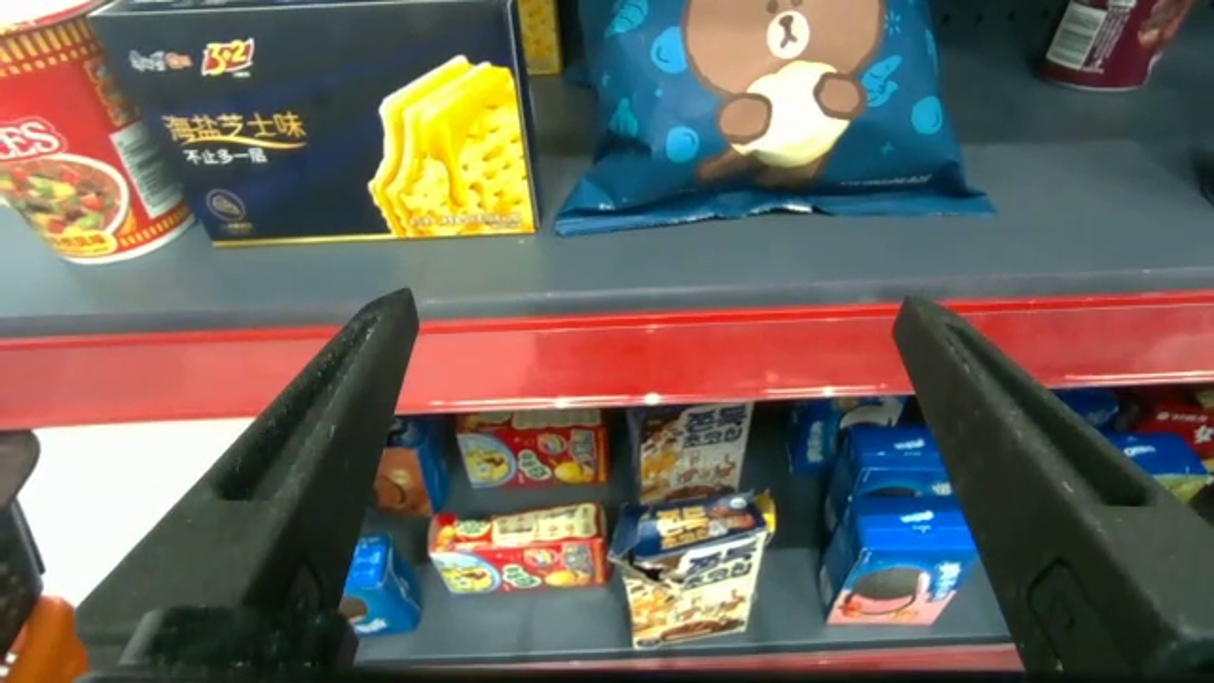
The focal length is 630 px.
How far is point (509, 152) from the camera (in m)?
0.27
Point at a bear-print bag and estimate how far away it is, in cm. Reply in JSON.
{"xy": [769, 97], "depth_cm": 26.6}
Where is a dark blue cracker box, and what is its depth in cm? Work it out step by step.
Pixel: (313, 114)
Edges: (145, 123), (528, 123)
Apparent size = 528 − 145 = 383 px
True size ≈ 16.4 cm
Depth = focal length × true size / apparent size = 630 × 16.4 / 383 = 27.0 cm
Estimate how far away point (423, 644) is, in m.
0.57
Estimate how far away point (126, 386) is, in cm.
27.1
